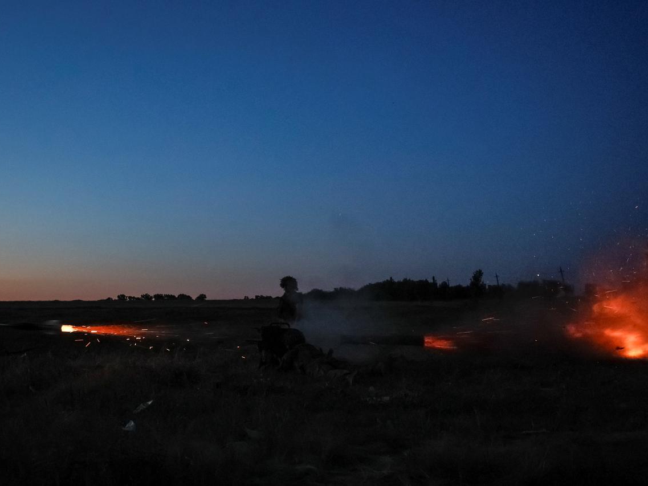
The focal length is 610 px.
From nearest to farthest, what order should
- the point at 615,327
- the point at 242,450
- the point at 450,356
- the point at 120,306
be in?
the point at 242,450 < the point at 450,356 < the point at 615,327 < the point at 120,306

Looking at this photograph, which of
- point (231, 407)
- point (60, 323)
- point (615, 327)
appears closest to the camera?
point (231, 407)

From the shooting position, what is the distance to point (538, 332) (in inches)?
944

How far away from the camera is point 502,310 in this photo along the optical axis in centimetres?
3592

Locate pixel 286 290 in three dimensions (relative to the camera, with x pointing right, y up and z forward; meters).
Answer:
(-1.16, -1.46, 18.93)

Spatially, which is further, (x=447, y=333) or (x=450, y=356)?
(x=447, y=333)

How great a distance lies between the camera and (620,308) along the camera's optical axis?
24.5m

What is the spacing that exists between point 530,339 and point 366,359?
731 cm

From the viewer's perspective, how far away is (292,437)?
7757 mm

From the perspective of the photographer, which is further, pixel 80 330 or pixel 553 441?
pixel 80 330

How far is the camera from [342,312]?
34.7 m

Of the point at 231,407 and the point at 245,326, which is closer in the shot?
the point at 231,407

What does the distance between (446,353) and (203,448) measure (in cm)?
1254

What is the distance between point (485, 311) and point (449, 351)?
705 inches

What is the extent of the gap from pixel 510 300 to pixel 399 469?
32.6m

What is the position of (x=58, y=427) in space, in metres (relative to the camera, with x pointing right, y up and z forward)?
(-3.53, -2.45, 8.19)

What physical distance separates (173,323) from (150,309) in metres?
16.8

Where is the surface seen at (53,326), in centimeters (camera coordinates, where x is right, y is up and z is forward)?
(-1437, -443, 3271)

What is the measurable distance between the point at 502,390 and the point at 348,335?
10951 mm

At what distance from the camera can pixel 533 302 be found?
35.5 metres

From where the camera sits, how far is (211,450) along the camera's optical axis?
6.83m

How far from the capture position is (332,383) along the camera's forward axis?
486 inches

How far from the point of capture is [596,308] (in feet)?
84.4
